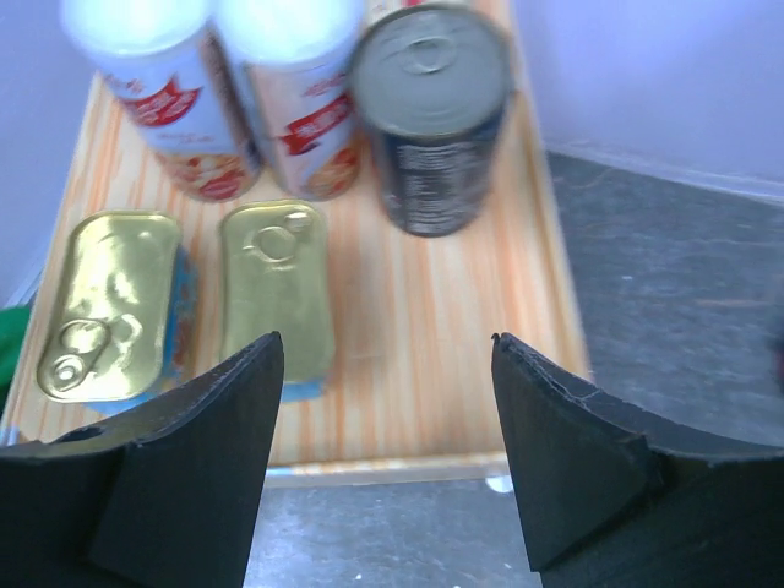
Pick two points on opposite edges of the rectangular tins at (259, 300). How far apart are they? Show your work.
Physical span ≈ 5.2 cm
Opposite edges: (222, 301), (328, 300)
Span in the image = √((328 − 222)² + (301 − 300)²) = 106 px
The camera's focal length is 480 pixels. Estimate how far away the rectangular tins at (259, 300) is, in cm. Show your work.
Distance = focal length × physical span / span in the image = 480 × 5.2 / 106 = 23.5 cm
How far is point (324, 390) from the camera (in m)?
0.262
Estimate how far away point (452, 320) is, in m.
0.281
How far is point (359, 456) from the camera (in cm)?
24.7
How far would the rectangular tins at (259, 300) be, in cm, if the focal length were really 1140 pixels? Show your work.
Distance = focal length × physical span / span in the image = 1140 × 5.2 / 106 = 55.9 cm
